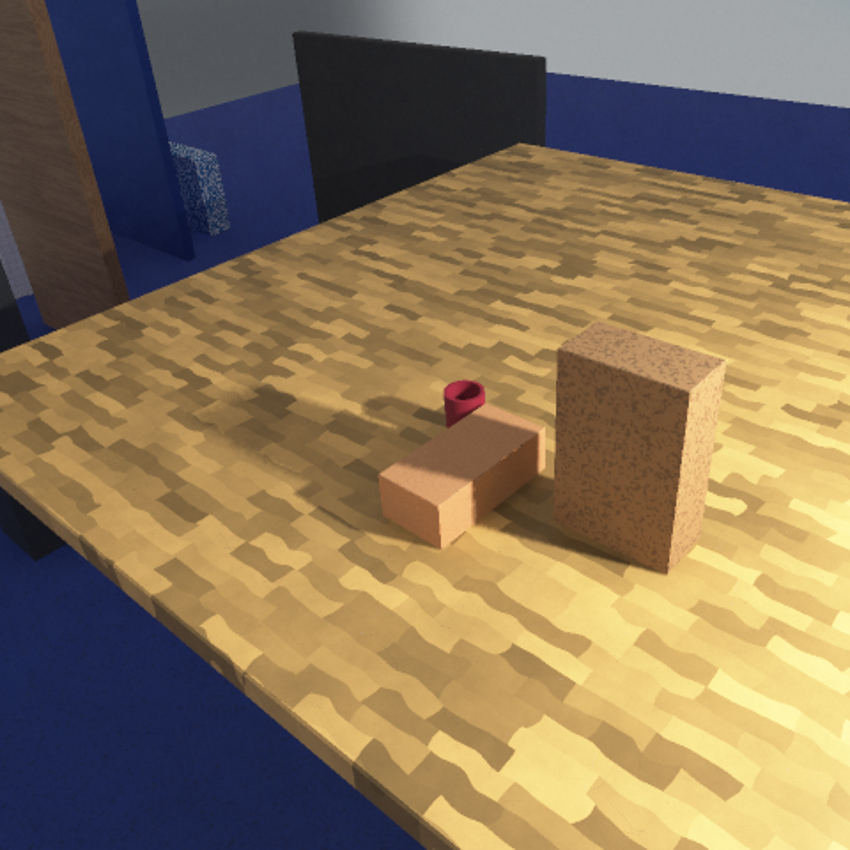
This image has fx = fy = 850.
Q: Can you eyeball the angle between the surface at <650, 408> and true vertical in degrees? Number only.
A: 0
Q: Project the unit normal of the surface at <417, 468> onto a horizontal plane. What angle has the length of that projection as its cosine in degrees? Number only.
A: 90
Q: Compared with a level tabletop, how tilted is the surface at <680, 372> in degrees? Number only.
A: 0
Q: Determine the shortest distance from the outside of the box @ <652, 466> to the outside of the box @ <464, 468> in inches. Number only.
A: 1.9
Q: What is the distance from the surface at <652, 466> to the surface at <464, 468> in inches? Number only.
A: 6.5
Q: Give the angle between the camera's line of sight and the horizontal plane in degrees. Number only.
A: 34
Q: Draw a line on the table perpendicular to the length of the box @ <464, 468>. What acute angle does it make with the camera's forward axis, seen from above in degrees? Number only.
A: 47
